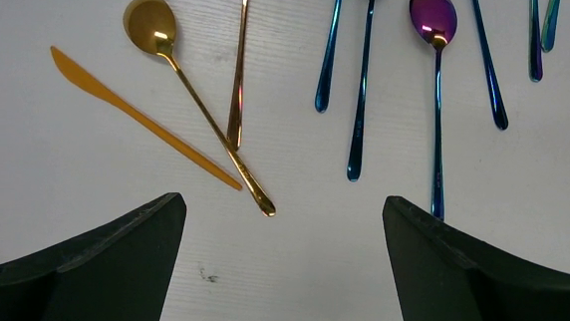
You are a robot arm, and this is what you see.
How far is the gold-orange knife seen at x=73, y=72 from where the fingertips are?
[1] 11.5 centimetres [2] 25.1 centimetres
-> 2
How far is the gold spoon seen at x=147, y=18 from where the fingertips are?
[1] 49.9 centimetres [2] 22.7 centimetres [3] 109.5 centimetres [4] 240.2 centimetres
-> 2
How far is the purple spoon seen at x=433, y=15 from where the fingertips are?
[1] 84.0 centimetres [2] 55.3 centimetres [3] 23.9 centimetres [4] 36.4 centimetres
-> 3
